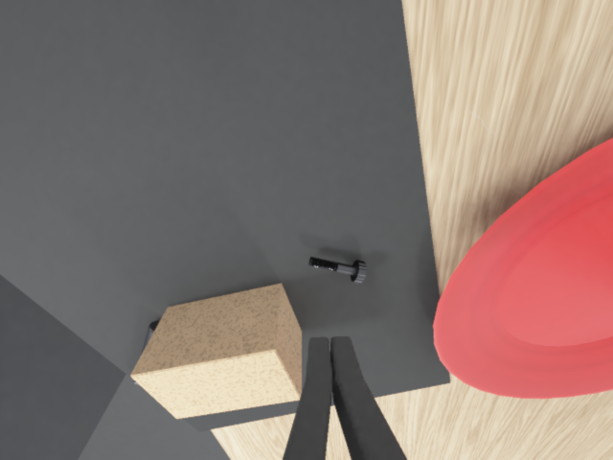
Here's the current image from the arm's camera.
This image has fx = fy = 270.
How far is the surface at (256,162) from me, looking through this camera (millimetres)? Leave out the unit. 140
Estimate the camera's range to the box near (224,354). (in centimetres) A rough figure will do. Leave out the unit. 15
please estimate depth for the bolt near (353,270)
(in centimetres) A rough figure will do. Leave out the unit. 17
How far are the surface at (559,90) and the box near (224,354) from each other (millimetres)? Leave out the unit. 212
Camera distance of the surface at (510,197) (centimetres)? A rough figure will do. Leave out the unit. 16
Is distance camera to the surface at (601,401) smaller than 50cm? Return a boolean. true
